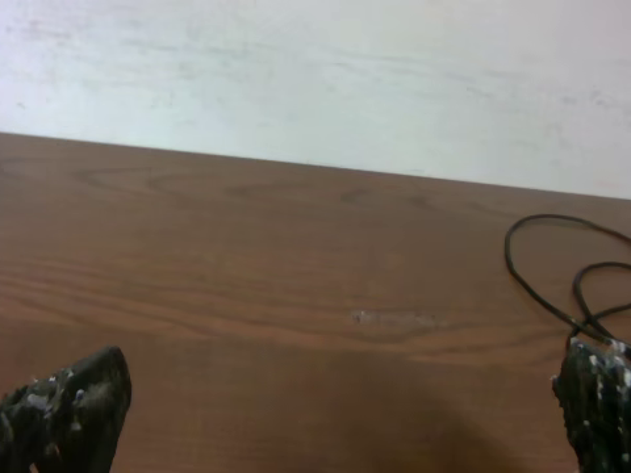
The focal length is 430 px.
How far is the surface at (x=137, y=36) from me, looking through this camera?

0.550 m

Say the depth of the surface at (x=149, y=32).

0.547 m

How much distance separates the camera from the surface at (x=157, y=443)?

0.256 m

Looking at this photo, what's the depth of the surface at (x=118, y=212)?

0.472 m

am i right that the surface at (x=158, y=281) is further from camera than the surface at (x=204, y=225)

no

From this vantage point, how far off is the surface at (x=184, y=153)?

0.621 m

